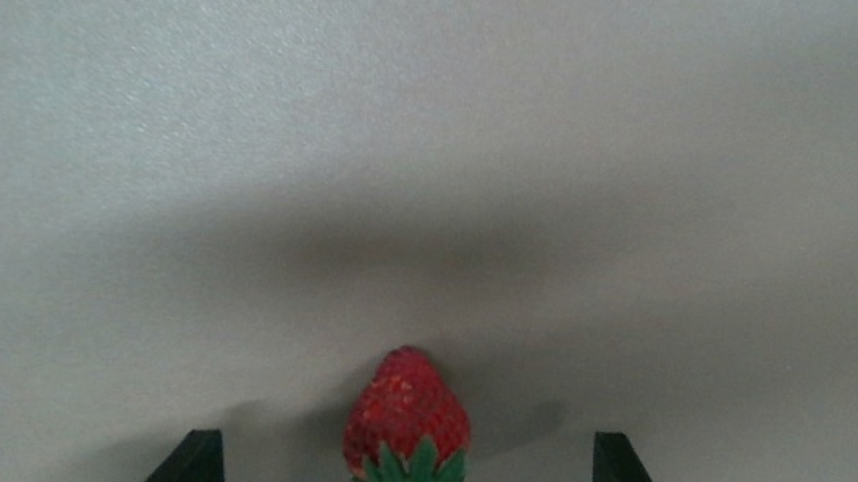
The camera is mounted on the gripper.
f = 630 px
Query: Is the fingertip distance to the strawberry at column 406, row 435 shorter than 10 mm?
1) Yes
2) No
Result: 2
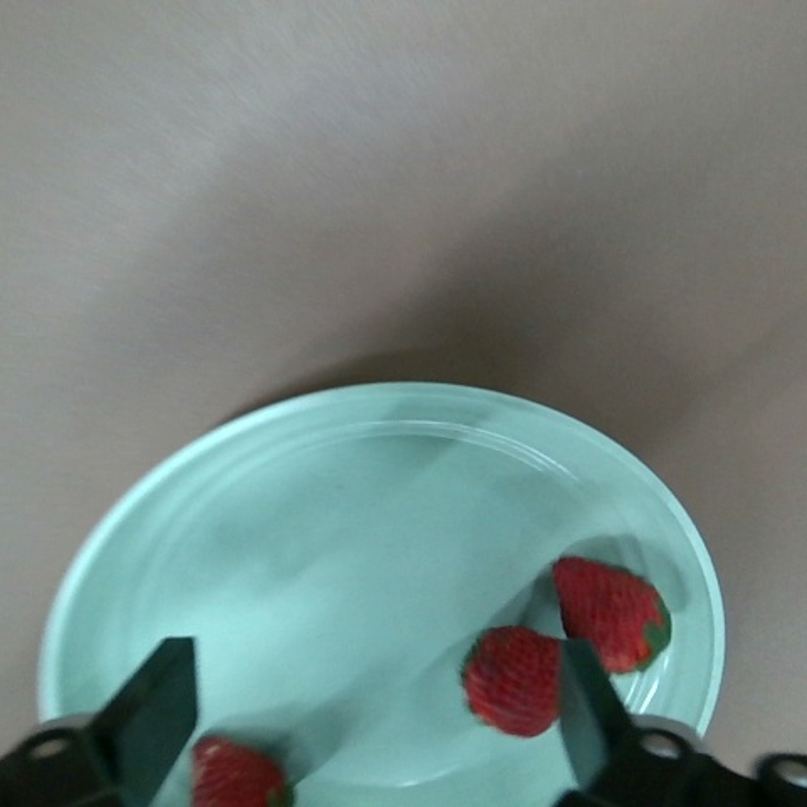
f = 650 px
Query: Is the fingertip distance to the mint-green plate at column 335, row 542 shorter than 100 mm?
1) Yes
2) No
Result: 1
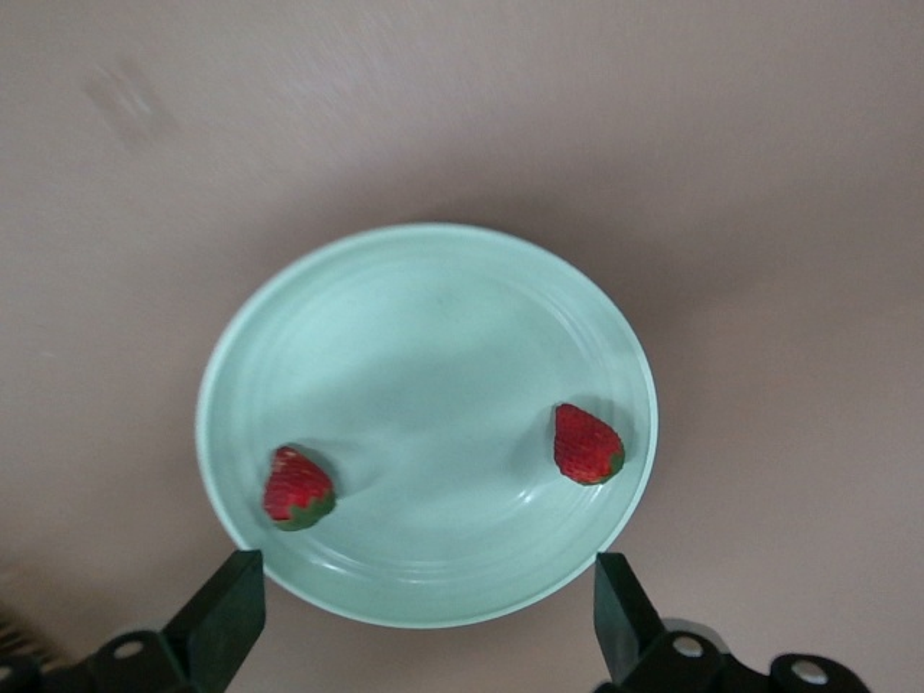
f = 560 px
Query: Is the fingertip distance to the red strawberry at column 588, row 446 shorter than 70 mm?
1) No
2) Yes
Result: 1
